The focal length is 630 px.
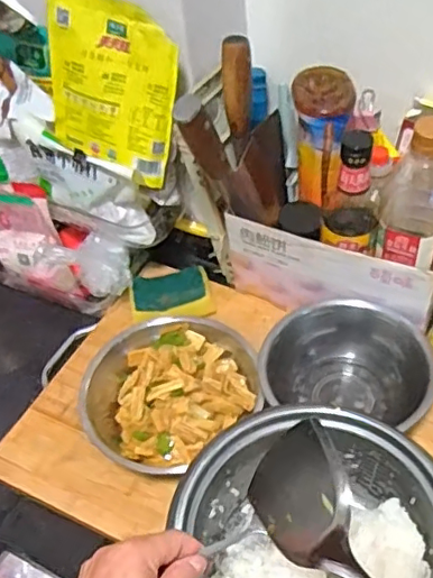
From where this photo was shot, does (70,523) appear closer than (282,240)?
Yes

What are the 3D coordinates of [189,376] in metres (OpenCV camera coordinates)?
(-0.028, 0.091, 0.641)

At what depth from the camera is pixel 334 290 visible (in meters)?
0.699

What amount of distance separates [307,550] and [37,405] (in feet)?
1.312

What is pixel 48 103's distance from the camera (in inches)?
29.27

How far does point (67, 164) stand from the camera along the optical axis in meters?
0.710

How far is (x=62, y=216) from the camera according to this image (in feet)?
2.596

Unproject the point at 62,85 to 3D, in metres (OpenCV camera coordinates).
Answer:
(-0.161, -0.209, 0.703)

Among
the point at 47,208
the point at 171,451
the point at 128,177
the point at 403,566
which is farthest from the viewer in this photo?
the point at 47,208

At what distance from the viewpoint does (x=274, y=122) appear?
0.758 m

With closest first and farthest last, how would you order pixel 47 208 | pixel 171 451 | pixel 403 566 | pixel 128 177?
pixel 403 566
pixel 171 451
pixel 128 177
pixel 47 208

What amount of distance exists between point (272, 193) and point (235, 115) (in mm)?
129

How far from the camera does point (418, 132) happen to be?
576mm

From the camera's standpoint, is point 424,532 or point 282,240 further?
point 282,240

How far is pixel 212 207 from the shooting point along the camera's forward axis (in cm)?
74.6

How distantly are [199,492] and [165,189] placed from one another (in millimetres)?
377

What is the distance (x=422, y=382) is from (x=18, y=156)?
0.545 m

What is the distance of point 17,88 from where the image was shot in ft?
2.468

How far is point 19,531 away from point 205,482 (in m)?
0.232

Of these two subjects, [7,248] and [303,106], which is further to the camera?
[7,248]

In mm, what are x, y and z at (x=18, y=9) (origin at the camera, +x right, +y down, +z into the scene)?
(-209, -293, 726)

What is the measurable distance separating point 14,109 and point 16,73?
0.138ft

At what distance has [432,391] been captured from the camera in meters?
0.604
